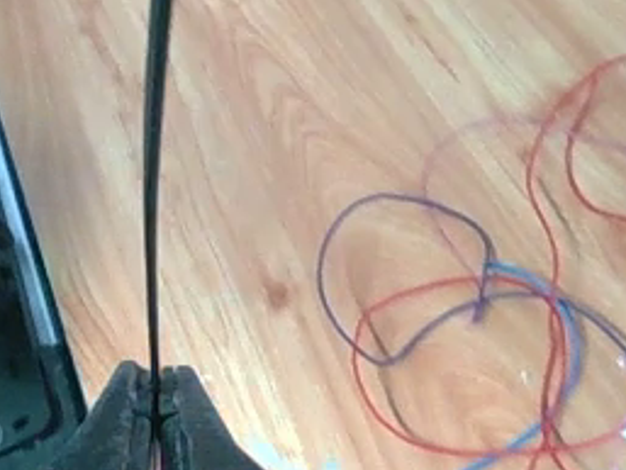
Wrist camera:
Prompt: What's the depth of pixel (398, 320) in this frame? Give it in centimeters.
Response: From where the picture was taken, pixel (398, 320) is about 47 cm away.

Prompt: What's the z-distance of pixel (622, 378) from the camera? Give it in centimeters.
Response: Pixel (622, 378) sits 43 cm from the camera.

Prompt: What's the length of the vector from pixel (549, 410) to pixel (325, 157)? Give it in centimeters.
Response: The segment joining pixel (549, 410) and pixel (325, 157) has a length of 18 cm.

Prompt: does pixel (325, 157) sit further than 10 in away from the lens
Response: Yes

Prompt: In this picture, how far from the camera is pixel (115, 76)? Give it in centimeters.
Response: Pixel (115, 76) has a depth from the camera of 60 cm.

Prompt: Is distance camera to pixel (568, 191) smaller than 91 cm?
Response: Yes

